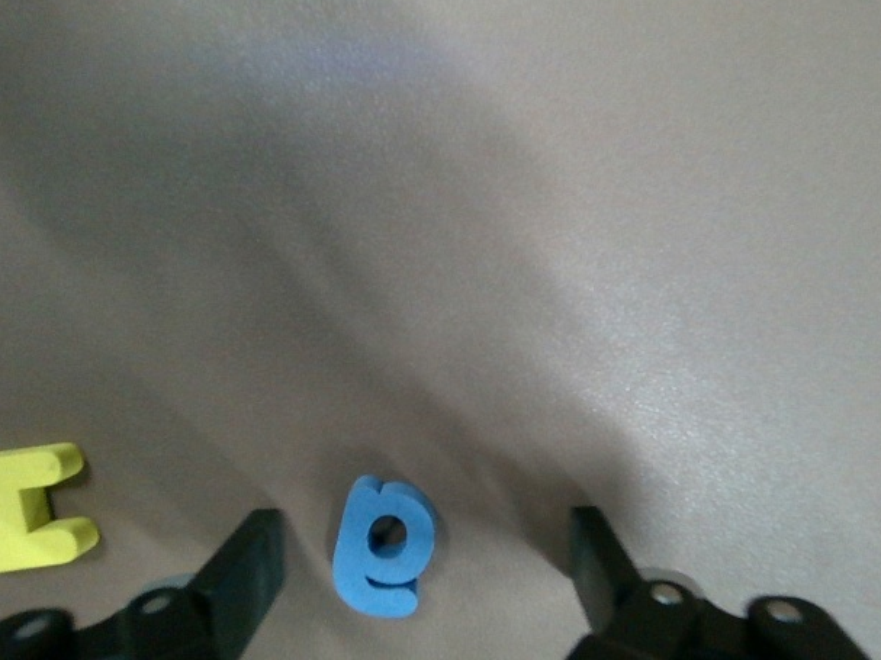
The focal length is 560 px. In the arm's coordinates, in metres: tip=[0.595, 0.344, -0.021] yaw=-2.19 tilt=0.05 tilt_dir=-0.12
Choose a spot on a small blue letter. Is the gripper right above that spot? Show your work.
Small blue letter: pixel (385, 549)
Spot straight below the gripper: (427, 518)
Gap right in the image ≈ -0.009 m
Gap up in the image ≈ 0.001 m
Image right, in the arm's axes = (cos(yaw), sin(yaw)) = (cos(-2.19), sin(-2.19)) = (-0.580, -0.814)
Image up, in the arm's axes = (-sin(yaw), cos(yaw)) = (0.814, -0.580)
Move = gap right × image right + gap up × image up = -0.009 × (-0.580, -0.814) + 0.001 × (0.814, -0.580) = (0.006, 0.007) m
Target = tip + move = (0.595, 0.344) + (0.006, 0.007) = (0.601, 0.351) m
Length of the move = √(0.006² + 0.007²) = 0.009 m
Lined up (within 0.02 m)? 0.009 < 0.02, so yes
